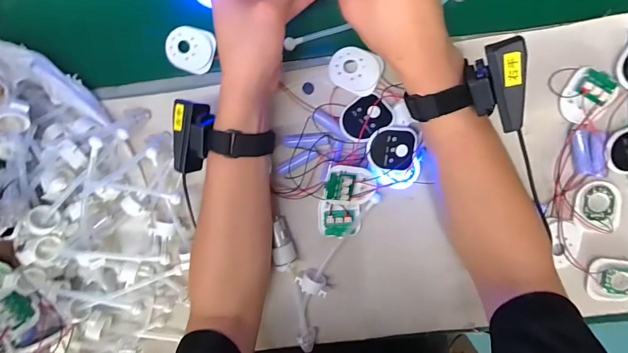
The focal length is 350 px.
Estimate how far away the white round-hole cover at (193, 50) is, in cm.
40.2
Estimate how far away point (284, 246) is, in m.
0.397
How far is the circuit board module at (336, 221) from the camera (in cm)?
40.7
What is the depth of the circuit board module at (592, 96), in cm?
37.2
